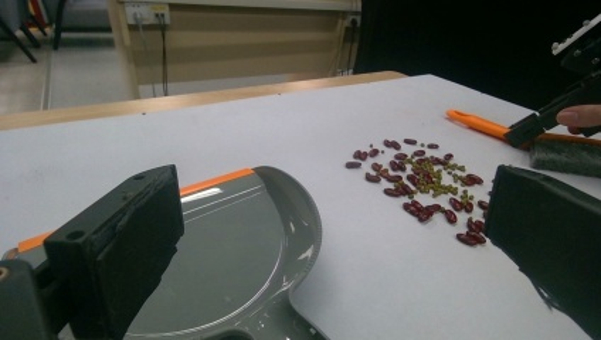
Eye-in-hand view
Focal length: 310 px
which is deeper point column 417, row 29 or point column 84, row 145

Looks like point column 417, row 29.

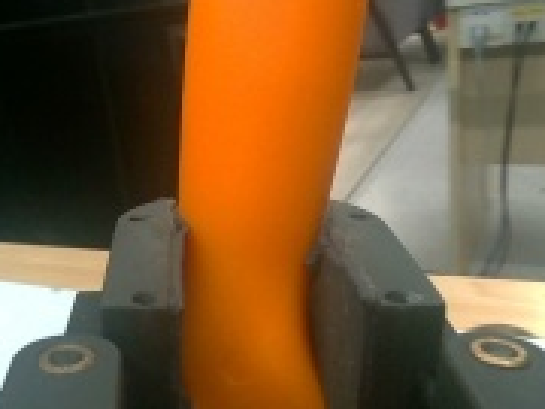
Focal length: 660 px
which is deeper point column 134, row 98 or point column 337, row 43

Looks like point column 134, row 98.

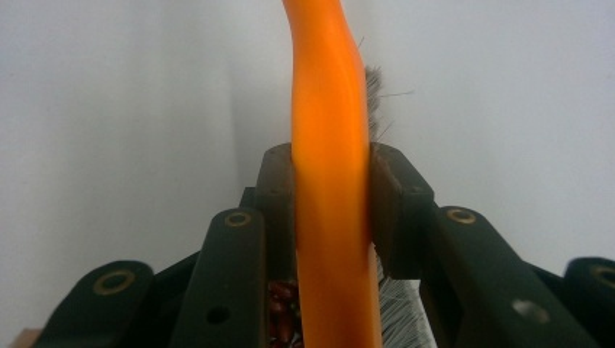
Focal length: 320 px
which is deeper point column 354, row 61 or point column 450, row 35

Looks like point column 450, row 35.

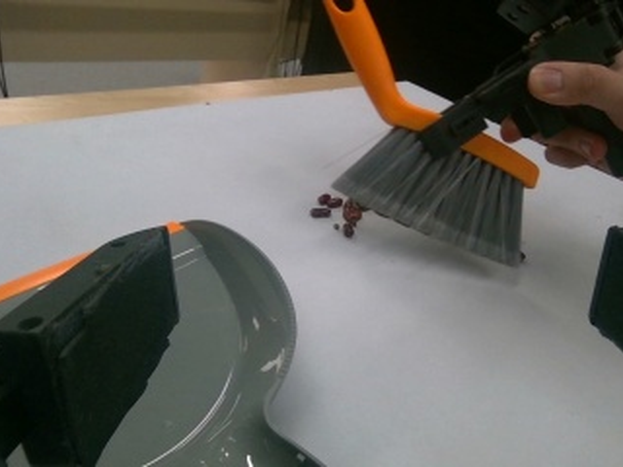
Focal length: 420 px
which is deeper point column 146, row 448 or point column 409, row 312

Looks like point column 409, row 312.

